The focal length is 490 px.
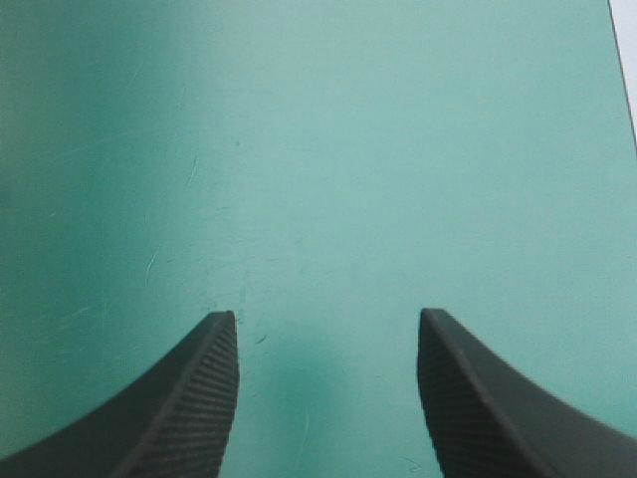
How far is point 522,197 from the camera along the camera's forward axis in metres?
0.404

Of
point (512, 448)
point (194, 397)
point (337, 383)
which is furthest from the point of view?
point (337, 383)

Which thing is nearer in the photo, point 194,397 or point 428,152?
point 194,397

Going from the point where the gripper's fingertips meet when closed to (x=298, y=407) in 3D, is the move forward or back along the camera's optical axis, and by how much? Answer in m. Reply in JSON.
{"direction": "forward", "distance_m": 0.230}

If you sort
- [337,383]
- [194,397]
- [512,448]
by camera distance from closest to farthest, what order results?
[512,448] < [194,397] < [337,383]

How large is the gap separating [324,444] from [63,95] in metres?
0.340

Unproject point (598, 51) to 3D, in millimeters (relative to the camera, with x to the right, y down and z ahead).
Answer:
(252, -148, 445)

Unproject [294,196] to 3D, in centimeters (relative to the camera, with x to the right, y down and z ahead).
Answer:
(-1.9, -1.5, 39.3)

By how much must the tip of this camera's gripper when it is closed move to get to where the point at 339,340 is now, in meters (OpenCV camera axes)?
(0.015, 0.060, 0.244)

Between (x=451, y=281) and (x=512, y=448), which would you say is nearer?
(x=512, y=448)

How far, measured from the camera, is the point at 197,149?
39.9cm

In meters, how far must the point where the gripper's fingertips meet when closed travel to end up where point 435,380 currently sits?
0.029

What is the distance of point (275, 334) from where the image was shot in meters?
0.365

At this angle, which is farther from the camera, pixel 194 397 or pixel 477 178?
pixel 477 178

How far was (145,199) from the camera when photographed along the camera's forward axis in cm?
38.6

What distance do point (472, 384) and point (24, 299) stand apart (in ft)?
1.206

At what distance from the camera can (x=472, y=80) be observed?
0.429m

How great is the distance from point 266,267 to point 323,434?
12.6 centimetres

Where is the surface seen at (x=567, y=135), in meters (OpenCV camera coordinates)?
(0.213, -0.068, 0.421)

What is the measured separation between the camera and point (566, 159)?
1.363ft

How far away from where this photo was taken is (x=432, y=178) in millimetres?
404

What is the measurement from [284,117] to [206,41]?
0.096 m

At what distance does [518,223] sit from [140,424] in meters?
0.376

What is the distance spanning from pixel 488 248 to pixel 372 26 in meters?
0.217

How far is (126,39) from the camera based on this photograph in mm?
421

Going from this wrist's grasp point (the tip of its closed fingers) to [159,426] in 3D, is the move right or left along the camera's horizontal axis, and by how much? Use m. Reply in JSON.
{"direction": "left", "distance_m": 0.024}

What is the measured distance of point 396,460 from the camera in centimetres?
34.7
